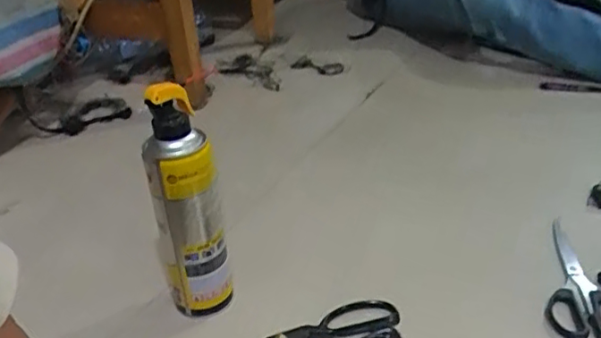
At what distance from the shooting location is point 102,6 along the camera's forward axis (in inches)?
43.50

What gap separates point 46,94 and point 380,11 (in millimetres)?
712

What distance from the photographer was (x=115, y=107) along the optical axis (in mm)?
1123

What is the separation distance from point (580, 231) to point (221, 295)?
0.51m

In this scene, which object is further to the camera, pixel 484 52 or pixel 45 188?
pixel 484 52

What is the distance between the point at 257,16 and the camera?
1.36 metres

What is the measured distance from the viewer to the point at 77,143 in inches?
40.76

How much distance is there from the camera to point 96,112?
1.10 m

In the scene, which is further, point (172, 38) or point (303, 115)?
point (303, 115)

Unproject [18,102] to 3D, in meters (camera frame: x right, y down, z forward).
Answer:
(-0.476, -0.112, 1.017)

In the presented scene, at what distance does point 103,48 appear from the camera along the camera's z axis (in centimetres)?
127.8

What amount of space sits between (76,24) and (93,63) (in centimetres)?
18.7

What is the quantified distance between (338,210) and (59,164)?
1.812ft

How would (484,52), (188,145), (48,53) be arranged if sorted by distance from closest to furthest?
1. (188,145)
2. (48,53)
3. (484,52)

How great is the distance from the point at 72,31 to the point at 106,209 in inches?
13.26

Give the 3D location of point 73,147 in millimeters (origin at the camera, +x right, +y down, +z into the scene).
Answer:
(-388, -38, 1033)

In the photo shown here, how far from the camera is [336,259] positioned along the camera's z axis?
4.137 feet

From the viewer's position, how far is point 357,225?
124.8 cm

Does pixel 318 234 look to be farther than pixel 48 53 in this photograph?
Yes

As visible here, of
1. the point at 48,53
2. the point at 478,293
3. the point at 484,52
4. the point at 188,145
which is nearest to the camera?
the point at 188,145

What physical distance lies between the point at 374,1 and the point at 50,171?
2.458ft

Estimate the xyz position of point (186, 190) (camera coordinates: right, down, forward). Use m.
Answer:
(-0.107, 0.020, 0.564)

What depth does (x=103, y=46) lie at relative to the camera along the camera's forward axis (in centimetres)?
127.7
